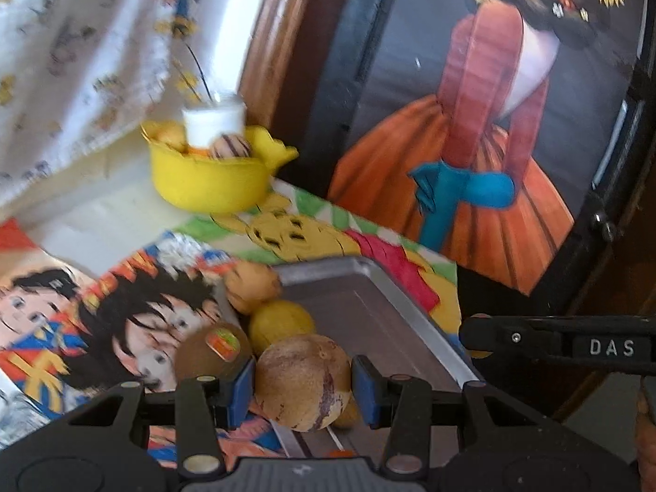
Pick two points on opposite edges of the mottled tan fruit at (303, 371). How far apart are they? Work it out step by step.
Real size ≈ 4.1 cm
Edges: (303, 334), (303, 431)
Size in the image = 431 - 334 = 97 px
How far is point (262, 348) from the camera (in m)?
0.257
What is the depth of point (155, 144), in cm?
37.8
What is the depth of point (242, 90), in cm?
52.7
